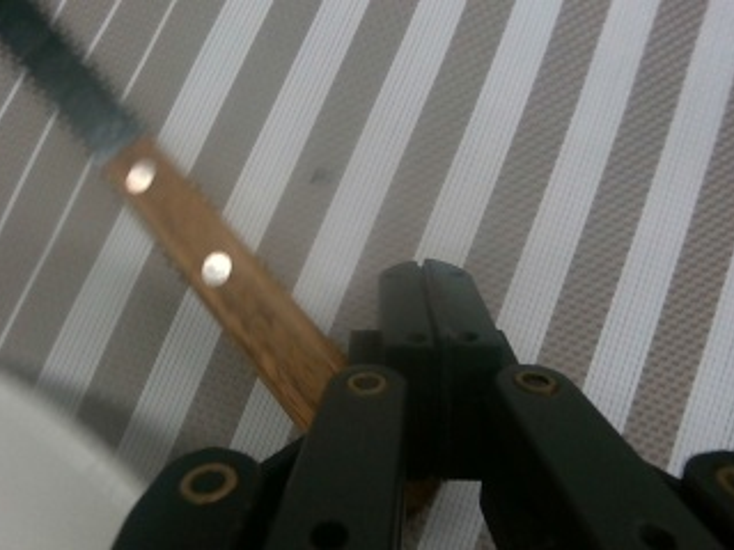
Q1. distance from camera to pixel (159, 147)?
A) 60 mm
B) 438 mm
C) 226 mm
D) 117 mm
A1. D

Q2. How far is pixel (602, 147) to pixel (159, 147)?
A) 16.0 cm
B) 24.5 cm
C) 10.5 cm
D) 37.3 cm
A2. C

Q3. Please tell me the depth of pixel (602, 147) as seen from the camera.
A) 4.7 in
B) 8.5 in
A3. A

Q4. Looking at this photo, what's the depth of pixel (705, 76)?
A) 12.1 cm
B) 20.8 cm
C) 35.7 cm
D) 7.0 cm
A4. A

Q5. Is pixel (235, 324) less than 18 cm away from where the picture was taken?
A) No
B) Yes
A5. B

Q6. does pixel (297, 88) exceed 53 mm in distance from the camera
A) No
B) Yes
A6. B

